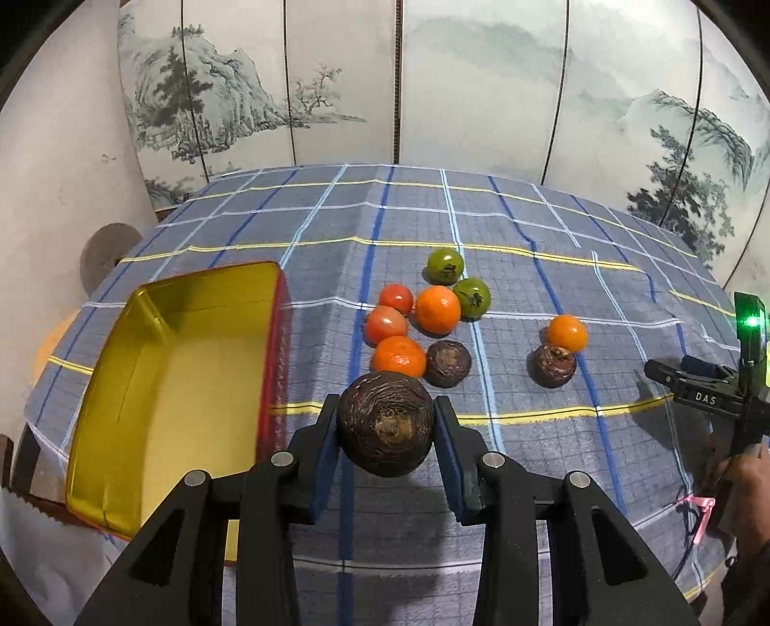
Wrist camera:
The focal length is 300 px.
Would the dark brown round fruit at pixel (447,368) need a longer hook than the dark brown wrinkled fruit at pixel (386,409) to pull it in to the camera?

yes

Is it correct to say that the green tomato at pixel (445,266) sits farther from the camera than the dark brown wrinkled fruit at pixel (386,409)?

yes

In top-left-origin pixel coordinates, is the y of the green tomato at pixel (445,266) minus the y of the dark brown round fruit at pixel (447,368) positive or negative?

negative

Which of the dark brown round fruit at pixel (447,368) or the green tomato at pixel (445,266) survives longer if the picture is cropped downward from its top?

the dark brown round fruit

